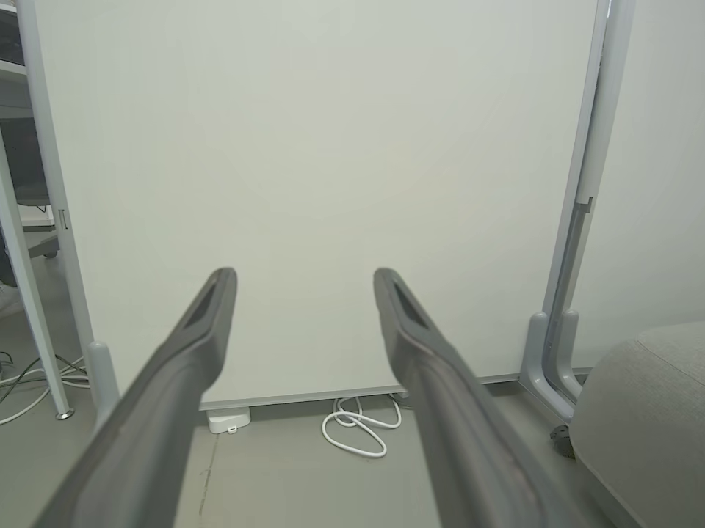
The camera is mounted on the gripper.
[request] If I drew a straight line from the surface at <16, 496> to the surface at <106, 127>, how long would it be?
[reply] 701 mm
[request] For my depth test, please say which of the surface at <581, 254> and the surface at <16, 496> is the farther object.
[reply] The surface at <581, 254>
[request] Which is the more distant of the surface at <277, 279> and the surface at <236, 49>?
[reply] The surface at <277, 279>
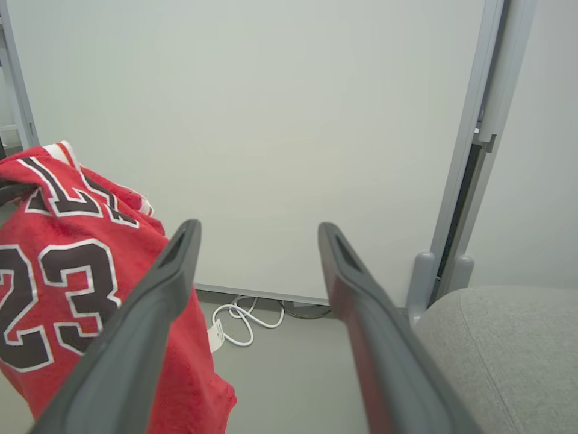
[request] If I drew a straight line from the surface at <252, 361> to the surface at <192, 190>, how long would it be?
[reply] 426 mm
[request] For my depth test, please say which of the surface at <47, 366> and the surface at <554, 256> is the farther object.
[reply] The surface at <554, 256>
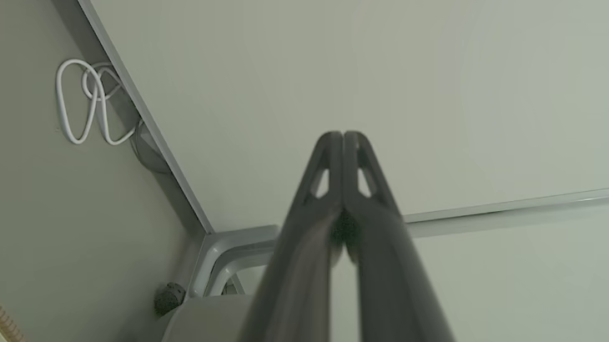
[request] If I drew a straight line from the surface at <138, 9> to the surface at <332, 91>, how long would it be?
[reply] 356 mm
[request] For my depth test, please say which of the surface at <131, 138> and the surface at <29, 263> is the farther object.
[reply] The surface at <131, 138>
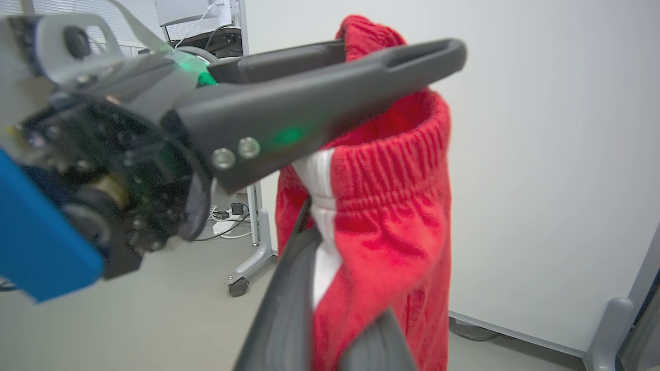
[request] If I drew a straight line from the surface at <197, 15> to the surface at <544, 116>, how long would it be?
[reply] 1301 mm
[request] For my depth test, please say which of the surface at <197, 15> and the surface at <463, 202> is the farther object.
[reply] The surface at <197, 15>
